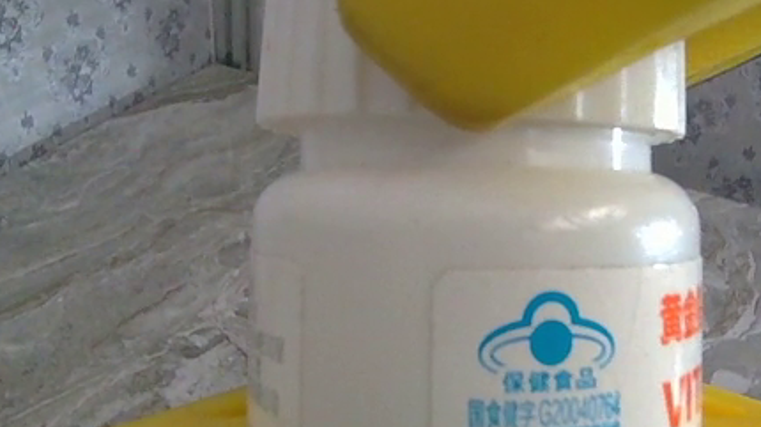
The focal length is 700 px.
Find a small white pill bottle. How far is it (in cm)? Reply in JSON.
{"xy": [469, 365], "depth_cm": 5.5}
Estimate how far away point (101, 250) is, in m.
0.433
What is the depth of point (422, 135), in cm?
6.1
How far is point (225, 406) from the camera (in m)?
0.080
